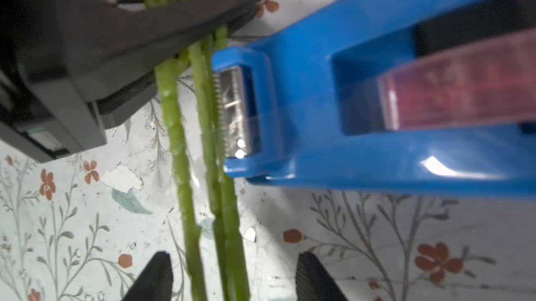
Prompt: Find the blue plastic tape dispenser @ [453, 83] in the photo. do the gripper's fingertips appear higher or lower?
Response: lower

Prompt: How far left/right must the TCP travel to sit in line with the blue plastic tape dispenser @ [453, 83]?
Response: 4.1 cm to the right

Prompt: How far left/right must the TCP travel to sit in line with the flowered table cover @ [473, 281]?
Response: 7.8 cm to the right

